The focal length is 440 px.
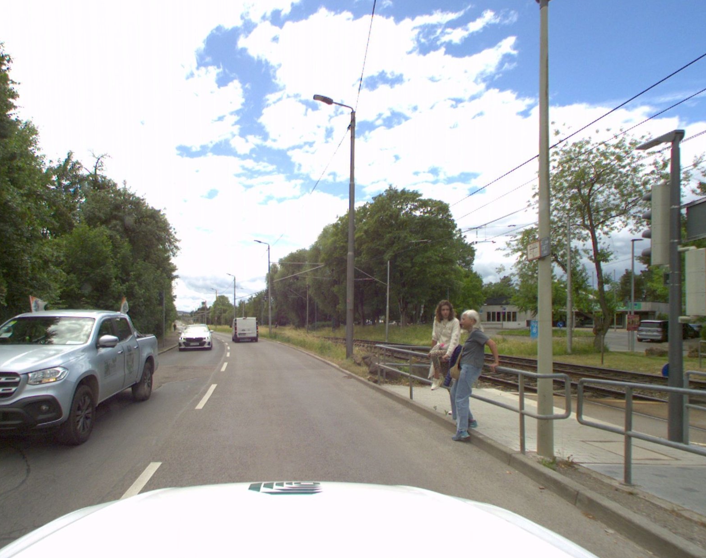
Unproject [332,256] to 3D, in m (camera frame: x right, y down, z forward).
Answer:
(-3.11, -2.84, 59.30)

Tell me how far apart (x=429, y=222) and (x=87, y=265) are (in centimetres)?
3620

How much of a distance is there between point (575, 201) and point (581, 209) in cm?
219

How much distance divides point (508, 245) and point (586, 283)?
5180mm

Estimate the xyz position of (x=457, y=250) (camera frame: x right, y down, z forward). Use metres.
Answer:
(10.66, -2.89, 50.22)

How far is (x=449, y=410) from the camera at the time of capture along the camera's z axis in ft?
20.2

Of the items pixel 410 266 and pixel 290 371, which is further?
pixel 410 266

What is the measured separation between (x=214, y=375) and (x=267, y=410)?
5.33 m

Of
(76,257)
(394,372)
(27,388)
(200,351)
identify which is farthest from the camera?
(200,351)

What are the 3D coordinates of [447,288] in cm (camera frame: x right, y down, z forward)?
(1309, 166, 6709)

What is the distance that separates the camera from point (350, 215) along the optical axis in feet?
49.7

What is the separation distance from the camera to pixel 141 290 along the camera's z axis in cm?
2152

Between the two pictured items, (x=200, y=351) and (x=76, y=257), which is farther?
(x=200, y=351)

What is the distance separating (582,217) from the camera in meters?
26.0

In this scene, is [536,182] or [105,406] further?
[105,406]

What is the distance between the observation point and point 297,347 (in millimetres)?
23493

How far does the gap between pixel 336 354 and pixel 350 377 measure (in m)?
6.24

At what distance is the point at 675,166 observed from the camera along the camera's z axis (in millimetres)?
6861

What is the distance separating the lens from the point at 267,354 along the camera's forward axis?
64.5 ft

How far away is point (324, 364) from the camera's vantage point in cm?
1474

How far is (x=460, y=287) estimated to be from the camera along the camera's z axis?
224ft

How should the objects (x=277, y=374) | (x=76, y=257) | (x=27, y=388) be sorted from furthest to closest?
(x=76, y=257), (x=277, y=374), (x=27, y=388)

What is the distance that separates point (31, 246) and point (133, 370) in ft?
22.4
